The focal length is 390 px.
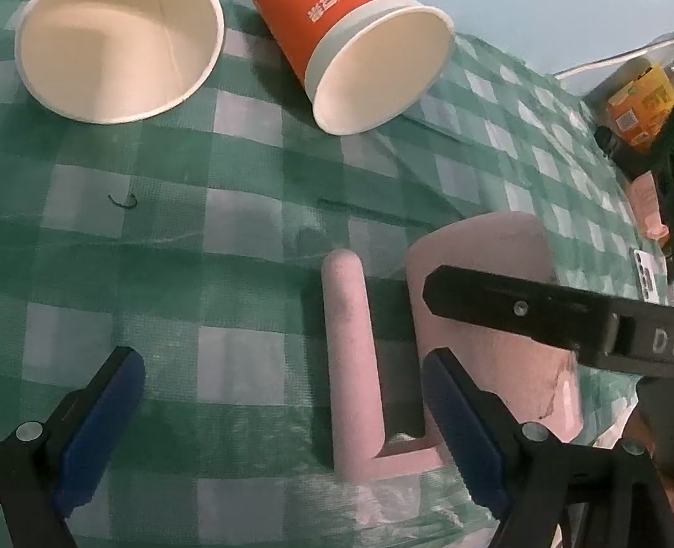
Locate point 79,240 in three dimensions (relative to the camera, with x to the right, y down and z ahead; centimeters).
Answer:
(-10.2, -1.2, 13.1)

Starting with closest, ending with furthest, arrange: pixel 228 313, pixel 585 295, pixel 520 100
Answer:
pixel 585 295, pixel 228 313, pixel 520 100

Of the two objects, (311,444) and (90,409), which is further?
(311,444)

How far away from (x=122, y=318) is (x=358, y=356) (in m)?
0.094

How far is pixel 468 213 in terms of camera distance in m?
0.241

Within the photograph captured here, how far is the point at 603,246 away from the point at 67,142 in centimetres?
45.1

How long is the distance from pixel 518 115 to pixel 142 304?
1.170ft

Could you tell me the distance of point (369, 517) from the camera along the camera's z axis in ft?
0.512

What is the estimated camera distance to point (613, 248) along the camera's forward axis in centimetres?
35.2

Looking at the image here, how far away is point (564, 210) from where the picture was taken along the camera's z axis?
1.025 ft

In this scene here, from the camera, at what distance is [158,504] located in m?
0.119

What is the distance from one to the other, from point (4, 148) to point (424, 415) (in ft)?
0.770

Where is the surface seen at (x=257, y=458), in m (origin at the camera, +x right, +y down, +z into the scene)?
(-0.029, 0.075, 0.142)

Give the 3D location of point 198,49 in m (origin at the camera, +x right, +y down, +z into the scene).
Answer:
(-0.057, -0.097, 0.141)

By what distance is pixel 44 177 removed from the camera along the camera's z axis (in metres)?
0.129

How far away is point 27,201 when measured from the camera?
123mm

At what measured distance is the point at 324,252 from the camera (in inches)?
7.20

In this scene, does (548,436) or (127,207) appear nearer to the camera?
(548,436)

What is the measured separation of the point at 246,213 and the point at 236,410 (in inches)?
3.35

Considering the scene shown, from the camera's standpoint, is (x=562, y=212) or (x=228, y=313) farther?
(x=562, y=212)

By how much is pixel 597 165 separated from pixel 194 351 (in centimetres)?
49.7

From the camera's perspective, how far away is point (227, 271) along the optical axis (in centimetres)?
15.9

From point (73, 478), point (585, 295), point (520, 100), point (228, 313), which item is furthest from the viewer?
point (520, 100)
